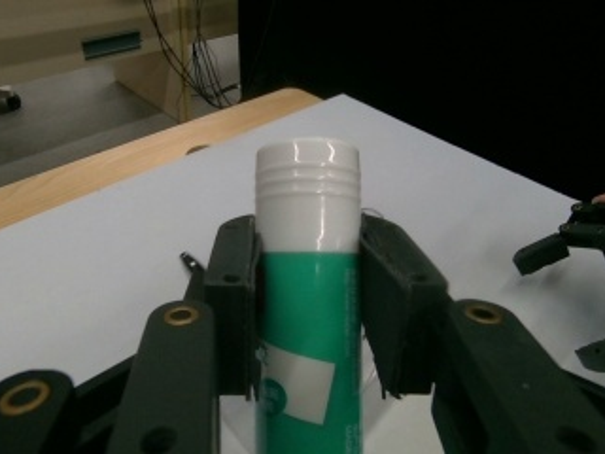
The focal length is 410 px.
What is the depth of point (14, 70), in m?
1.240
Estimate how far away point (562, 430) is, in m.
0.047
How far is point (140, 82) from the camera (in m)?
1.852
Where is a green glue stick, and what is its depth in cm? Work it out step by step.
Position in the image: (309, 165)
Edge pixels: (265, 296), (356, 296)
Size in the image = 356 - 265 = 91 px
Actual size ≈ 1.7 cm
Depth = focal length × actual size / size in the image = 410 × 1.7 / 91 = 7.7 cm
